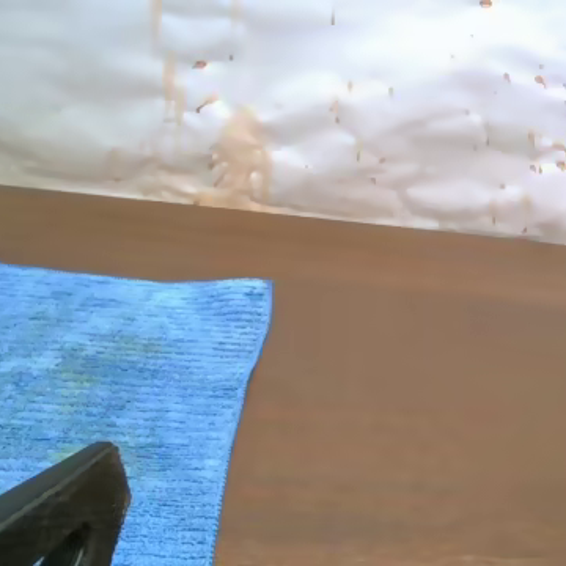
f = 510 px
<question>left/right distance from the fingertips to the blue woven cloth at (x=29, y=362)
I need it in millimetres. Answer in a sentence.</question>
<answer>The lateral move that lines the hand up with the blue woven cloth is 237 mm left.</answer>
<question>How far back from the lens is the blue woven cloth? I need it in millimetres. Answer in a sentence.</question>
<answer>Relative to the camera, the blue woven cloth sits at a depth of 349 mm.</answer>
